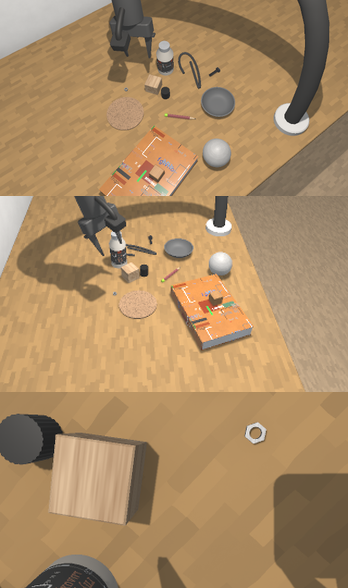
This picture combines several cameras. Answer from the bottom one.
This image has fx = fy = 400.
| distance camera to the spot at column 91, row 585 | 7.9 inches |
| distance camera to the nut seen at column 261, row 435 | 8.1 inches |
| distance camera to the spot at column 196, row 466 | 8.5 inches |
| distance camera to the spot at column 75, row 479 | 7.2 inches |
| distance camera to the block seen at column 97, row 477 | 7.2 inches |
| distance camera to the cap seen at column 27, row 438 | 7.5 inches |
